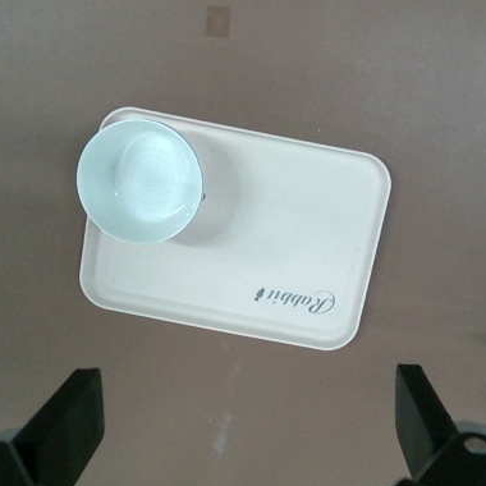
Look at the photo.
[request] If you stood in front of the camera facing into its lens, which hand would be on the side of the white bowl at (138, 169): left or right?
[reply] right
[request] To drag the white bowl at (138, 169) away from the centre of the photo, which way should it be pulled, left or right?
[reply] left
